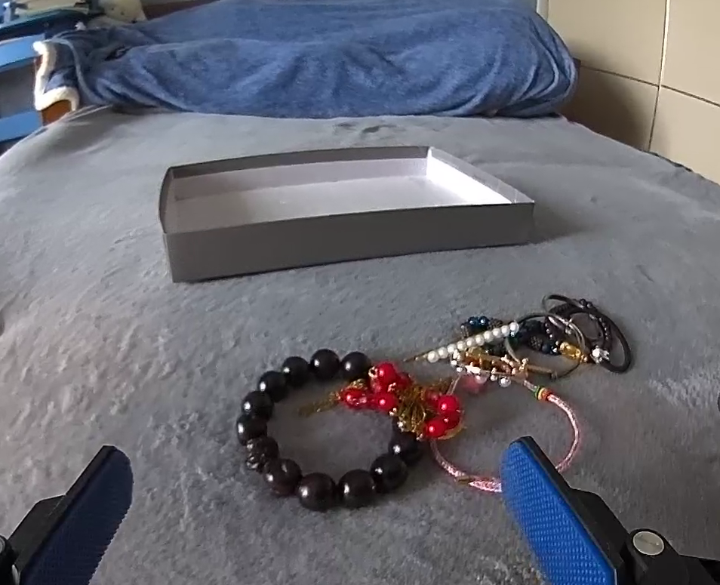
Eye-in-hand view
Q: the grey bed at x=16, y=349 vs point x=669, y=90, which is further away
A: point x=669, y=90
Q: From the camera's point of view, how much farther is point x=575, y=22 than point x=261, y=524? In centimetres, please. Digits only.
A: 149.8
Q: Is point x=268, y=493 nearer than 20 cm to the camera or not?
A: yes
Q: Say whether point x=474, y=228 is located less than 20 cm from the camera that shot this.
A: no
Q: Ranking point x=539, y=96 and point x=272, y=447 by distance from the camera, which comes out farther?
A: point x=539, y=96
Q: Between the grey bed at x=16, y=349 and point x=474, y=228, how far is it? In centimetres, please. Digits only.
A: 33.1
